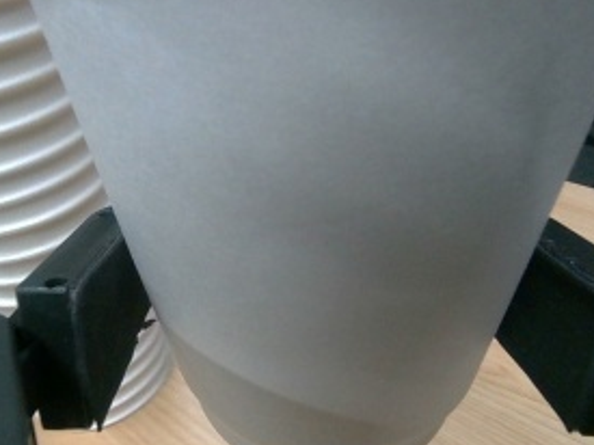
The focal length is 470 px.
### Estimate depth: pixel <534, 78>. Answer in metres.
Close to 0.042 m.

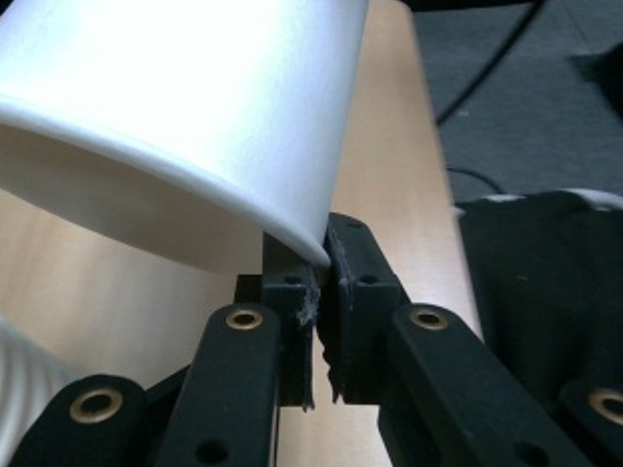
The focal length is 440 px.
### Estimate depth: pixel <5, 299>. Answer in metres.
Close to 0.224 m.

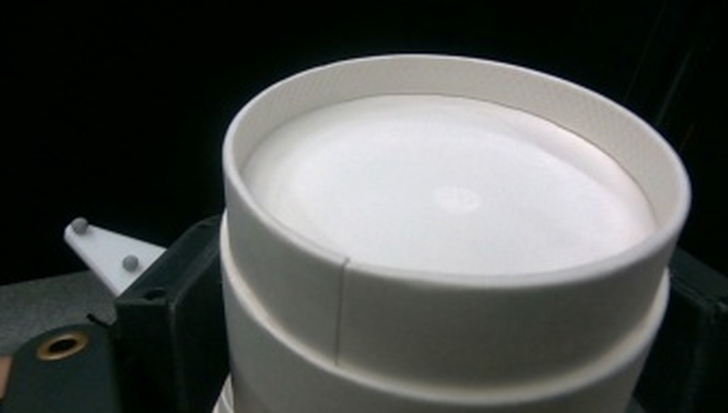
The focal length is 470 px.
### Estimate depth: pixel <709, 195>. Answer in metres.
Close to 1.623 m.

